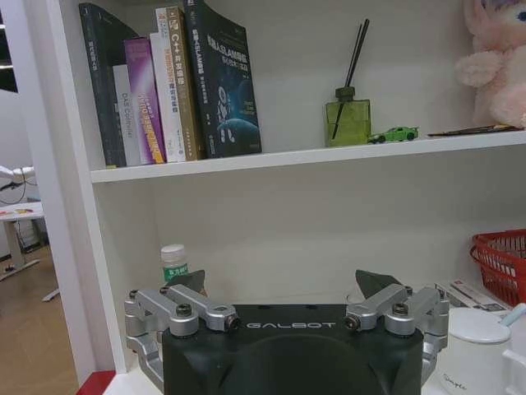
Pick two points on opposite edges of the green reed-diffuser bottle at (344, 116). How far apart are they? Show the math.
True span ~ 8.8 cm
Endpoints: (326, 116), (370, 116)
Span in the image = 370 - 326 = 44 px
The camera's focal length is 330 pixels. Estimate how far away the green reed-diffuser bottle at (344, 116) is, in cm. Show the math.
Distance from the camera = focal length * true span / span in the image = 330 * 8.8 / 44 = 66.0 cm
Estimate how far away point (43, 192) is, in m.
0.590
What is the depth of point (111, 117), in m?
0.535
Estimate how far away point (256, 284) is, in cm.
76.4
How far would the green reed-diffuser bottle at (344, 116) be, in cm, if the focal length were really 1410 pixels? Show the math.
Distance from the camera = focal length * true span / span in the image = 1410 * 8.8 / 44 = 282.0 cm
